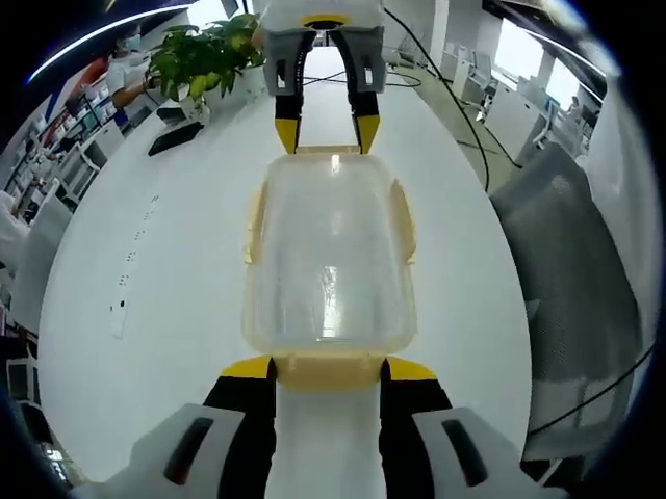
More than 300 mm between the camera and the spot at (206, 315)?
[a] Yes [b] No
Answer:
b
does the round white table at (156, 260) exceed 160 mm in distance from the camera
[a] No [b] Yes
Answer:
b
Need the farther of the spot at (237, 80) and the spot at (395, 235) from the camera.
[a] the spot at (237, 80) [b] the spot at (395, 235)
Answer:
a
